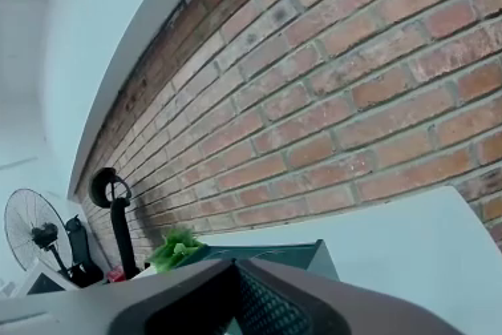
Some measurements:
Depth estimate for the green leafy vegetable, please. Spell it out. forty-four centimetres
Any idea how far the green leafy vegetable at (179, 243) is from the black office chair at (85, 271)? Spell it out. two hundred twenty-six centimetres
